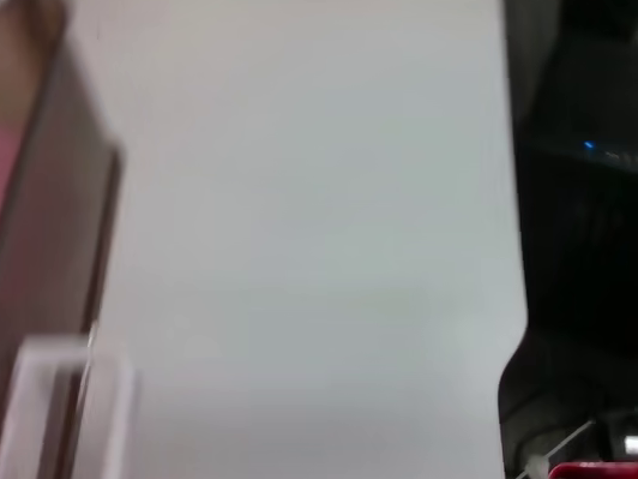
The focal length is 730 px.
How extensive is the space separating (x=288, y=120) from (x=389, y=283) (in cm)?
15.9

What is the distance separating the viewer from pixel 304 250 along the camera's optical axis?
51.9 cm

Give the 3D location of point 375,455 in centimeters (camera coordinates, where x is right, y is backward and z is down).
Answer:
(3.5, -45.0, 13.3)

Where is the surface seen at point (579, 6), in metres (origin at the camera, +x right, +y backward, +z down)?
(0.434, -1.239, -0.387)

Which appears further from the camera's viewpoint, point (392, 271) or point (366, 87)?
point (366, 87)

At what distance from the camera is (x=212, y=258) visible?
0.51m

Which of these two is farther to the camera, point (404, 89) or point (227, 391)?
point (404, 89)

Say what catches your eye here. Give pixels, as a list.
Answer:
- drawer (56, 238)
- handle (52, 444)

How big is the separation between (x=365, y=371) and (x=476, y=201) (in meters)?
0.16

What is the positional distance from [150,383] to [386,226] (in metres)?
0.20

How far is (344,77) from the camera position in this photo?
23.62 inches

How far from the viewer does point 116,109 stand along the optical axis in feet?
1.89

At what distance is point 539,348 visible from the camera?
131.0 centimetres

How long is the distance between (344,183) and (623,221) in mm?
640

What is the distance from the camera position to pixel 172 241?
20.48 inches

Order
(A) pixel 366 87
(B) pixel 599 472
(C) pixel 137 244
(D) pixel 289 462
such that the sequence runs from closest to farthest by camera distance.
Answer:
1. (D) pixel 289 462
2. (C) pixel 137 244
3. (A) pixel 366 87
4. (B) pixel 599 472

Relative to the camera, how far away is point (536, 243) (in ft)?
3.77

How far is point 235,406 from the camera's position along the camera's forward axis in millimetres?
464
